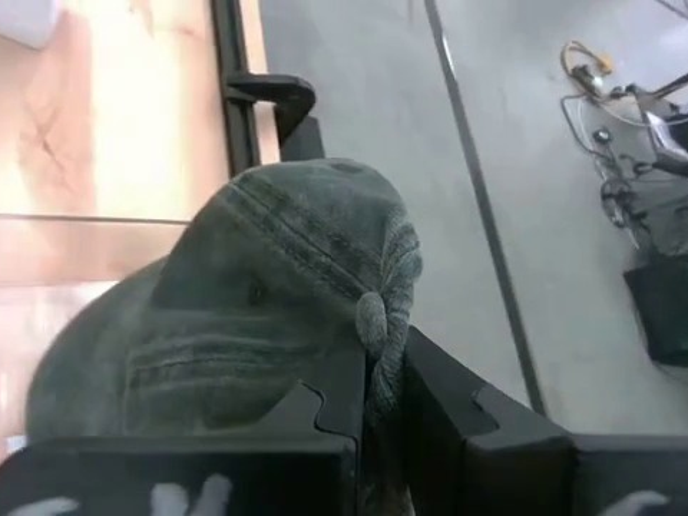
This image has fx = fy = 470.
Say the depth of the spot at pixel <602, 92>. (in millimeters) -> The camera is 2718mm from the spot at pixel <602, 92>.
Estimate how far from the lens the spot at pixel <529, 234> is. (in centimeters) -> 197.6cm, roughly.
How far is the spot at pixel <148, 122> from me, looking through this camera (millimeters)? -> The camera is 337mm from the spot at pixel <148, 122>.
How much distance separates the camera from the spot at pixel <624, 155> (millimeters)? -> I'd say 2621mm.
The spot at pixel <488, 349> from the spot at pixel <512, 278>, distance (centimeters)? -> 33.8cm
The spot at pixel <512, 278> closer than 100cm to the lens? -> No.
